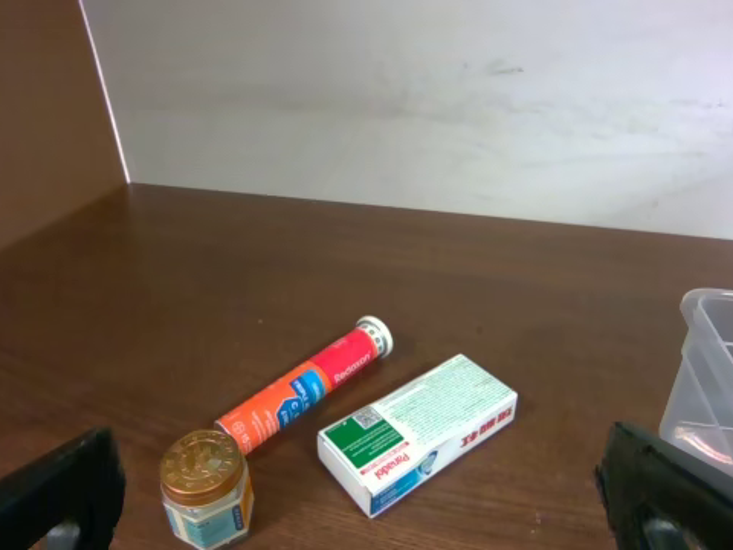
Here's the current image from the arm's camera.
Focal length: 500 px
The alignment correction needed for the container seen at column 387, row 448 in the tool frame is 1.2 centimetres right and 13.5 centimetres down.
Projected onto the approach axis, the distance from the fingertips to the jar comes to 9.1 centimetres.
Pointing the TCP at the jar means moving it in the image down.
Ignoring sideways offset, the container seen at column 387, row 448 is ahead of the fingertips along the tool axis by 13.4 centimetres.
